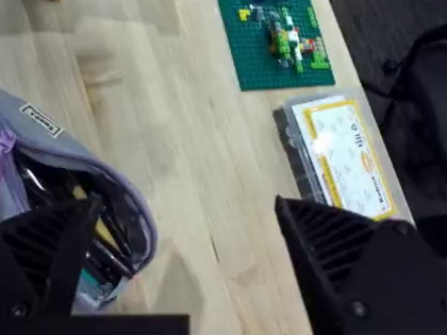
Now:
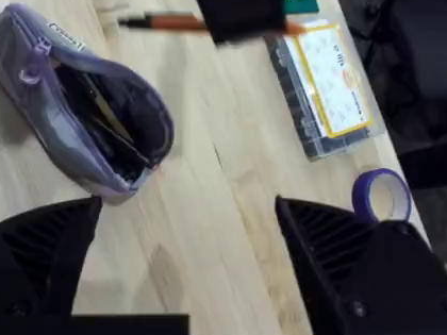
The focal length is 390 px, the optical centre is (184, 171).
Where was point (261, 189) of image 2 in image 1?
[264, 291]
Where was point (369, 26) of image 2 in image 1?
[389, 82]
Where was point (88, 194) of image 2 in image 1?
hidden
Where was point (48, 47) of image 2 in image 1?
[11, 142]
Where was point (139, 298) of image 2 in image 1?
out of view
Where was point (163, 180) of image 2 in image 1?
[149, 282]
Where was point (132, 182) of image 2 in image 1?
[108, 291]
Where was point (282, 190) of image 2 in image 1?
[290, 291]
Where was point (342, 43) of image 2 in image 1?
[360, 120]
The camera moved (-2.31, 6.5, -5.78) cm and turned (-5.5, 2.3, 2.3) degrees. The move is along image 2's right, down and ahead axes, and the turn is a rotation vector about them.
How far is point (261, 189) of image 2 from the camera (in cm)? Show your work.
Same point in image 1: (264, 291)
Lens distortion: small
With the camera's turn undone = (264, 291) rotated by (5.5, -2.3, -2.3) degrees = (250, 247)
Disparity in y = 247 - 189 = 58 px
Pixels from centre = 247 - 171 = 76 px
Depth = (focal length * move down - pixels from centre * move ahead) / disparity = (390 * 6.5 - 76 * (-5.78)) / 58 = (2535 - (-439.28)) / 58 = 2974.28 / 58 = 51.3 cm
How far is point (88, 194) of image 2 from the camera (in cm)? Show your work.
Same point in image 1: hidden, so can't triangulate
Depth ~ 42.8 cm
